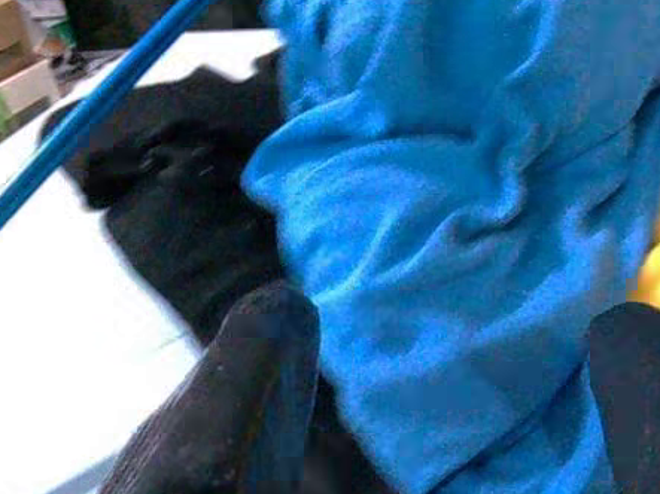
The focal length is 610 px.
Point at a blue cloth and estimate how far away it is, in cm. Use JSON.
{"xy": [461, 179], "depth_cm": 18.8}
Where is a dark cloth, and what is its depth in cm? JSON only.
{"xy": [166, 158], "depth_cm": 28.4}
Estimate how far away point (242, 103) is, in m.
0.290
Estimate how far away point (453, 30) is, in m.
0.188
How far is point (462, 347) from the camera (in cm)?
17.0
